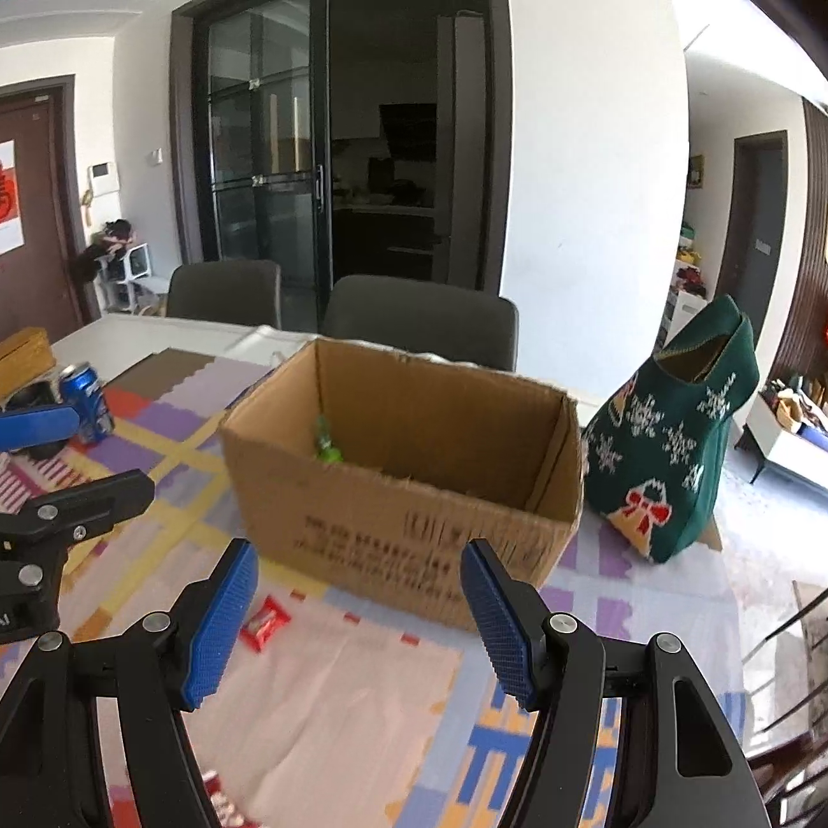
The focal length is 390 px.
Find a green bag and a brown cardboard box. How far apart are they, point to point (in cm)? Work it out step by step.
Green bag: at (659, 438), depth ~ 27.8 cm
Brown cardboard box: at (454, 455), depth ~ 36.6 cm
Gap across the image ~ 18.0 cm
Depth gap = 36.6 - 27.8 = 8.8 cm
Total distance = sqrt(gap across the image**2 + depth gap**2) = sqrt(18.0**2 + 8.8**2) = 20.0 cm
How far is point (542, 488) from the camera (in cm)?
30.9
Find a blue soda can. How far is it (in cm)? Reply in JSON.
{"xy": [79, 381], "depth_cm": 42.7}
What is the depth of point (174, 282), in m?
0.958
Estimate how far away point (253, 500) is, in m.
0.286
